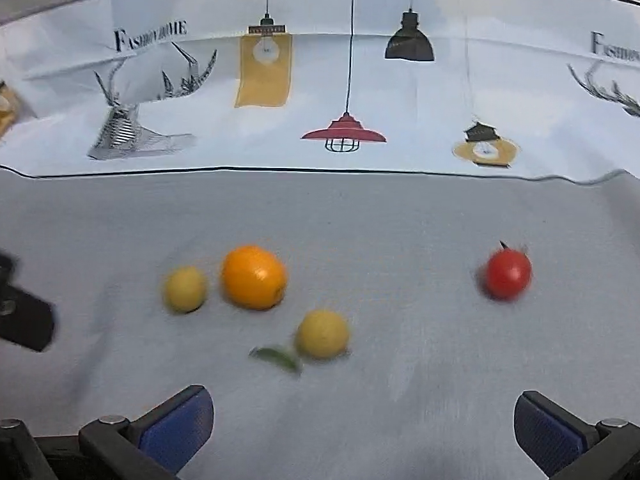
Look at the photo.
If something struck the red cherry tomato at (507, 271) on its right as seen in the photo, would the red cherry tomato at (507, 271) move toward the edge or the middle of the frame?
the middle
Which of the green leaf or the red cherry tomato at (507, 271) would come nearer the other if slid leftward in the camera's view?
the red cherry tomato
